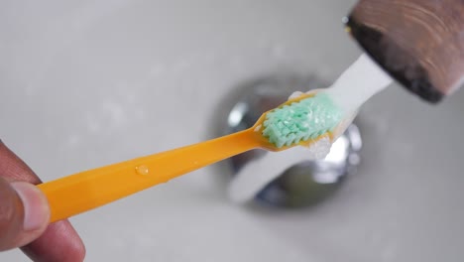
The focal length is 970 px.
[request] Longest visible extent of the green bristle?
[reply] 3.0 centimeters.
